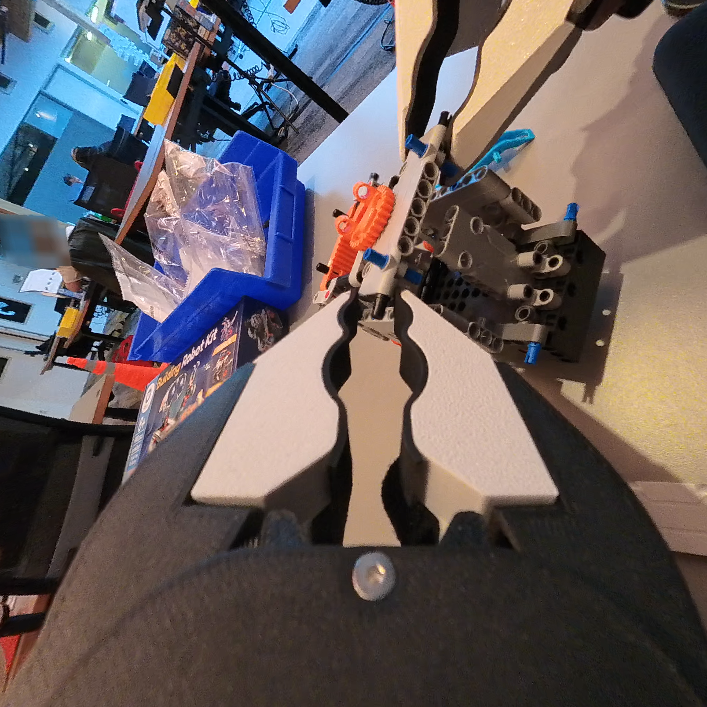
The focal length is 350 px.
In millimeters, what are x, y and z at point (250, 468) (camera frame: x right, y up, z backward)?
(-19, -22, -71)

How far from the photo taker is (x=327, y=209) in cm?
42.1

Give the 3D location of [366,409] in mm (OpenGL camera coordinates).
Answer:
(12, -43, -285)

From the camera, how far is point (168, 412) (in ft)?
1.51

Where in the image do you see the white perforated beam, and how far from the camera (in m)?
(405, 223), 0.130 m

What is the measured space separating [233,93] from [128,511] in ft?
14.89

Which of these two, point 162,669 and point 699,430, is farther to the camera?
point 699,430

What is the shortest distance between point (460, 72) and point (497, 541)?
1.254ft

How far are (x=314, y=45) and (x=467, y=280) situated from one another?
147.27 inches

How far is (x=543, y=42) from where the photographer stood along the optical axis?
0.318 feet

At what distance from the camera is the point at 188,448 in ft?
0.25

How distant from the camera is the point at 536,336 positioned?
14.3 centimetres

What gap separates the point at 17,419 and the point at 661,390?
1.44m

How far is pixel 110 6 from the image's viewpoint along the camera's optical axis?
4.79 metres

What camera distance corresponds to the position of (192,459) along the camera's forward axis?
7.4 cm

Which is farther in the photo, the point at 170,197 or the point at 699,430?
the point at 170,197

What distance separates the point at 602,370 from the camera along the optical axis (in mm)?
167

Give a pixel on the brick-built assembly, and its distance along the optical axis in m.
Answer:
(481, 255), 0.145 m

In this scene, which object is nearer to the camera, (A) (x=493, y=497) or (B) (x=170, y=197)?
(A) (x=493, y=497)
